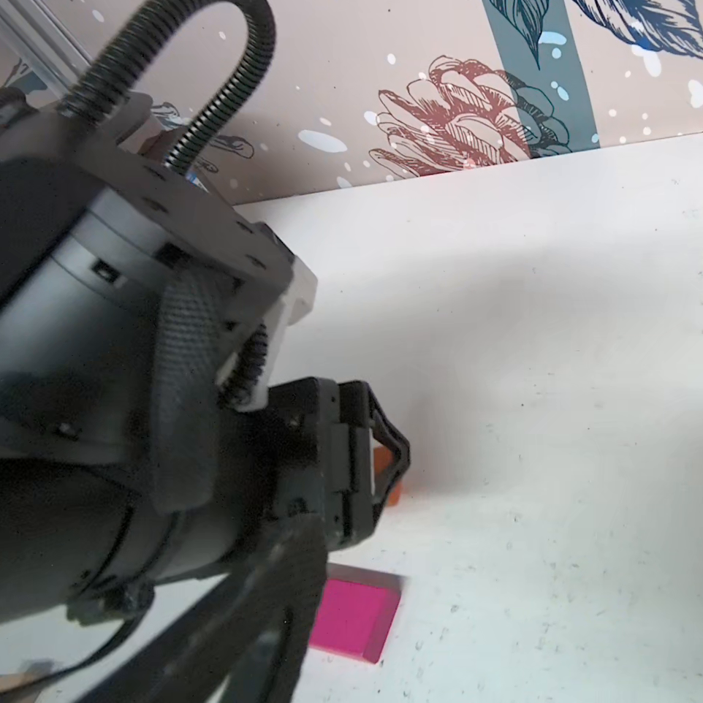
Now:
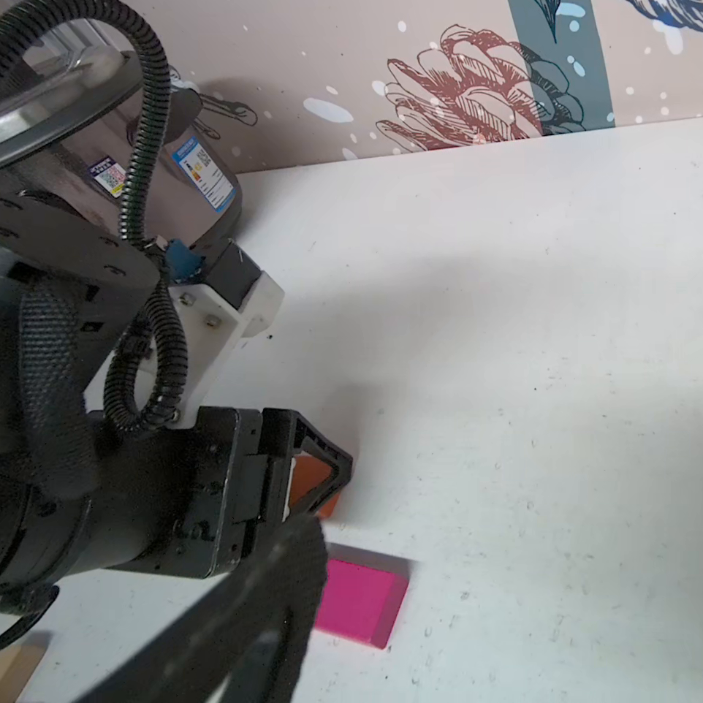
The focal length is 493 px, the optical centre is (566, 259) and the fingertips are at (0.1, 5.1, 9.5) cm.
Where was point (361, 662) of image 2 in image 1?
[354, 677]
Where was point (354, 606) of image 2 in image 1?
[348, 622]
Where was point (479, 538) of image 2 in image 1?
[468, 551]
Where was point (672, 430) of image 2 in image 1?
[653, 440]
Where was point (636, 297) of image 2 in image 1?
[619, 311]
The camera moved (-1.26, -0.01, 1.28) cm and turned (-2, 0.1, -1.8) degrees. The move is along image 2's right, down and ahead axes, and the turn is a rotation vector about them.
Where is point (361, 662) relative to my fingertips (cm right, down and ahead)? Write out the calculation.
In image 1: (354, 677)
Lens distortion: small
With the camera's turn undone = (354, 677) rotated by (2, -0.1, 1.8) degrees = (347, 642)
Parallax in y = 642 − 662 = -20 px
Pixels from centre = 642 − 259 = 383 px
Depth = (focal length × move down − pixels from centre × move ahead) / parallax = (493 × (-0.01) − 383 × 1.28) / (-20) = (-4.93 − 490.24) / (-20) = -495.17 / (-20) = 24.8 cm
Right of the camera ≈ -10.3 cm
Down from the camera ≈ 19.0 cm
From the fingertips = (right, down, depth) − fingertips = (-10.3, 19.0, 24.8) − (0.1, 5.1, 9.5) = (-10.4, 13.9, 15.3) cm
If I closed now, would that point be between the fingertips? no
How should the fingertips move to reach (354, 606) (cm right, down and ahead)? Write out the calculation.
In image 1: (348, 622)
Lens distortion: small, but non-square pixels can throw off triangulation
Depth by eye ≈ 24.7 cm
Right of the camera ≈ -10.6 cm
Down from the camera ≈ 16.2 cm
From the fingertips = (right, down, depth) − fingertips = (-10.6, 16.2, 24.7) − (0.1, 5.1, 9.5) = (-10.7, 11.1, 15.2) cm
If I closed now, would that point be between the fingertips? no
